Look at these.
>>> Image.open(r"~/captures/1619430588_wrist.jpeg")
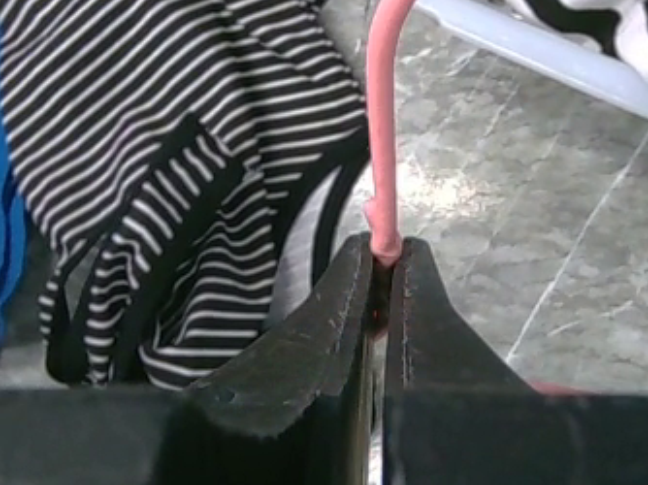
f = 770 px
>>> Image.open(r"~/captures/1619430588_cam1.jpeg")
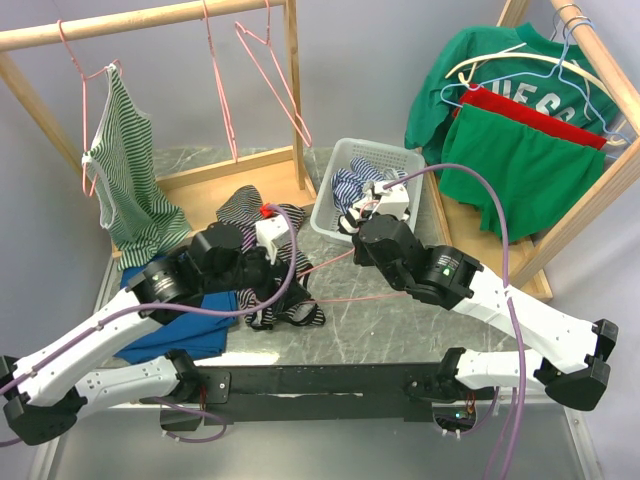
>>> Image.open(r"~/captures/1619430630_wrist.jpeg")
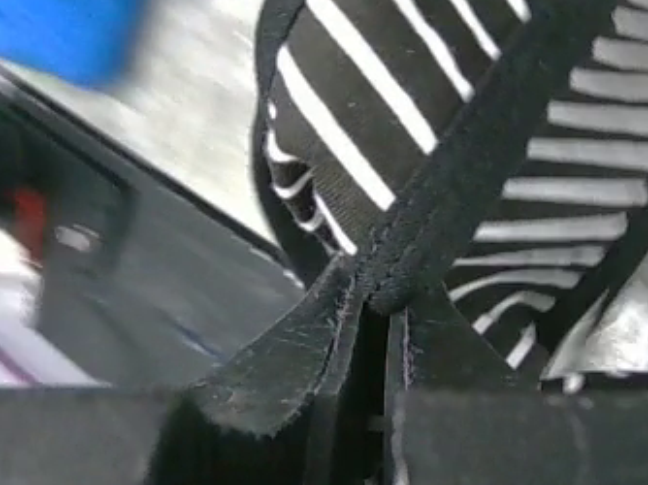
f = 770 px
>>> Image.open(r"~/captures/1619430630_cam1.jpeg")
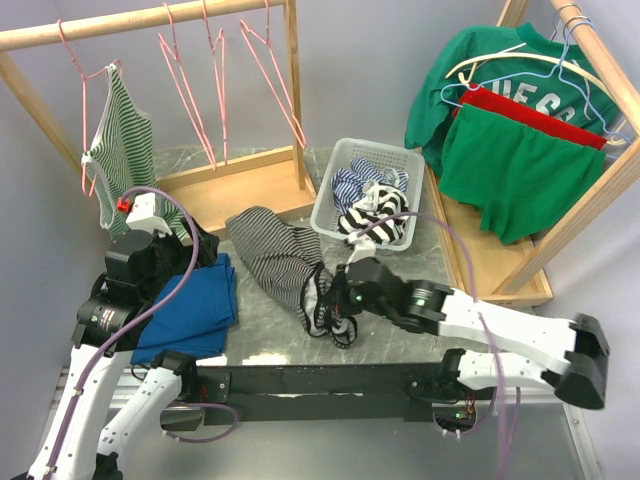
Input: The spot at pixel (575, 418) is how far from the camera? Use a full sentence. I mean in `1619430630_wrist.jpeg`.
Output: Relative to the camera, the spot at pixel (575, 418) sits at a depth of 3.3 cm.
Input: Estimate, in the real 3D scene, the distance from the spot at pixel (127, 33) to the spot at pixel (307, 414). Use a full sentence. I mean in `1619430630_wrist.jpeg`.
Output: The actual distance between the spot at pixel (127, 33) and the spot at pixel (307, 414) is close to 34.9 cm.
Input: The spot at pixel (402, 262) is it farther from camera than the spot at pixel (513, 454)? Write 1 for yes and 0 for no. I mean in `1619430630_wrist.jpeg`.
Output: 1
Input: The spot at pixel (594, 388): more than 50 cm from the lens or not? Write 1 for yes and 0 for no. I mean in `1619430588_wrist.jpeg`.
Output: 0
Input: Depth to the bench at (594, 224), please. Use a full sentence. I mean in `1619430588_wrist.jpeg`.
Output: Seen from the camera, the bench at (594, 224) lies at a depth of 39.2 cm.
